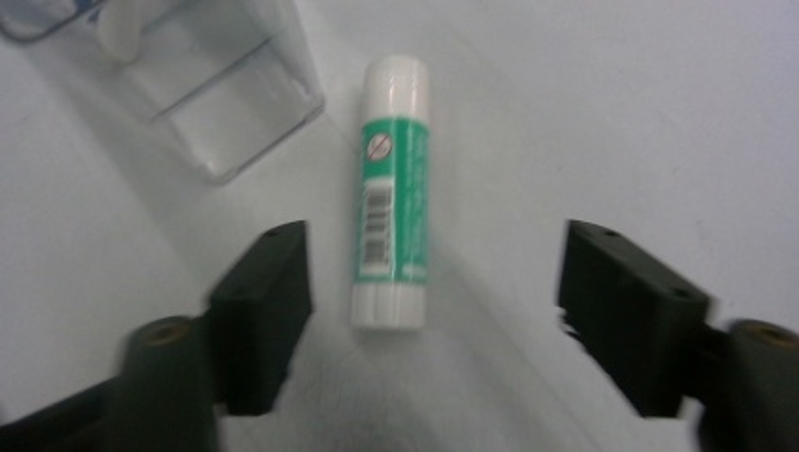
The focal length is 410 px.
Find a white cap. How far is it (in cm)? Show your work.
Position in the image: (394, 83)
Edges: (364, 89), (428, 89)
Size in pixels = 428 - 364 = 64 px
Physical size ≈ 2.4 cm
Depth = focal length * physical size / size in pixels = 410 * 2.4 / 64 = 15.4 cm
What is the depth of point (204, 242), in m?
0.159
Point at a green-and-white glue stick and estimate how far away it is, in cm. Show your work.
Position in the image: (392, 217)
Edges: (388, 327), (401, 56)
Size in pixels = sqrt((401 - 388)^2 + (327 - 56)^2) = 271 px
Physical size ≈ 9.9 cm
Depth = focal length * physical size / size in pixels = 410 * 9.9 / 271 = 15.0 cm
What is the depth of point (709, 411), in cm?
6.3
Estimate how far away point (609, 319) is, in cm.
8.0
